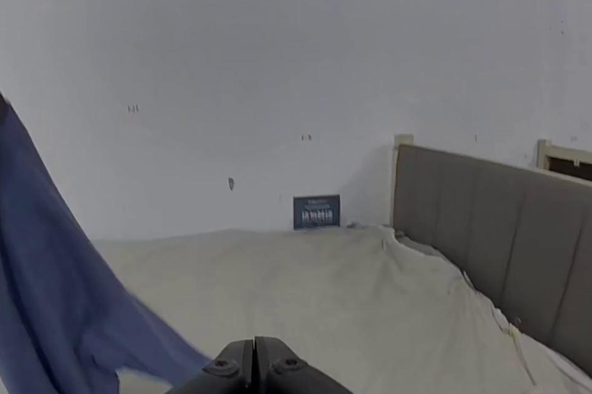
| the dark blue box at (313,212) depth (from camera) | 129.6 centimetres |
